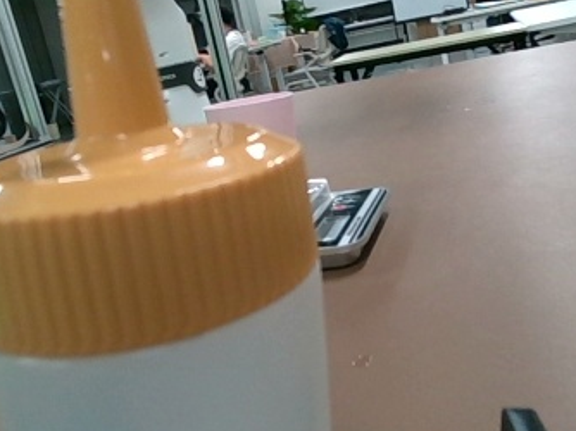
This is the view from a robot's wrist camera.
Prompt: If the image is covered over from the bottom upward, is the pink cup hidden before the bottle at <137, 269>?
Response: no

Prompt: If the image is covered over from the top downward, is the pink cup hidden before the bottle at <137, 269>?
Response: yes

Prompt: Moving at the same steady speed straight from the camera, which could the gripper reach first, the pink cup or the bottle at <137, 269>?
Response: the bottle

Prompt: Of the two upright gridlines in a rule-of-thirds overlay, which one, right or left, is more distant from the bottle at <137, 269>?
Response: right

